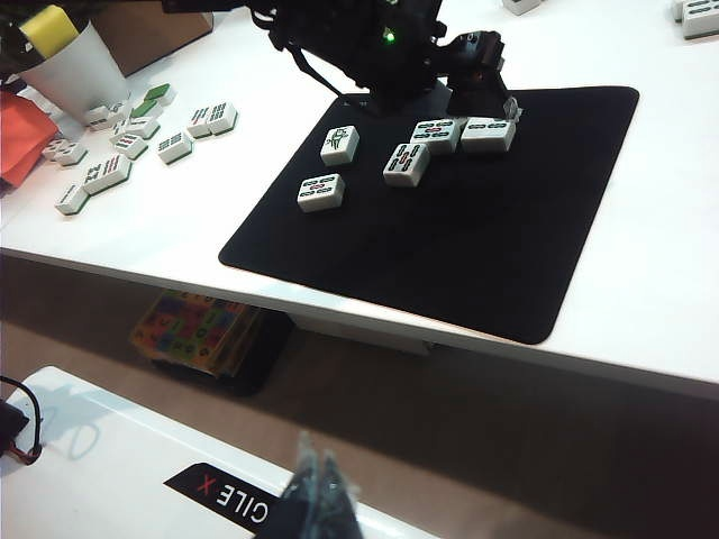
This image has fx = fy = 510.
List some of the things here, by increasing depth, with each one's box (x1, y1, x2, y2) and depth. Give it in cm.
black mat: [219, 86, 638, 344], 42.9 cm
white mahjong tile: [461, 117, 516, 153], 49.5 cm
white mahjong tile: [383, 143, 430, 188], 51.0 cm
white mahjong tile: [410, 119, 461, 155], 51.7 cm
white mahjong tile: [297, 174, 345, 212], 53.4 cm
white mahjong tile: [320, 126, 360, 166], 57.6 cm
white mahjong tile: [207, 102, 238, 135], 74.0 cm
white mahjong tile: [157, 131, 192, 164], 74.6 cm
white mahjong tile: [186, 107, 212, 139], 75.9 cm
white mahjong tile: [55, 184, 89, 216], 76.4 cm
white mahjong tile: [82, 154, 131, 195], 76.6 cm
white mahjong tile: [115, 135, 147, 159], 81.0 cm
white mahjong tile: [125, 117, 160, 139], 83.8 cm
white mahjong tile: [54, 143, 88, 166], 89.2 cm
red bag: [0, 92, 57, 186], 93.4 cm

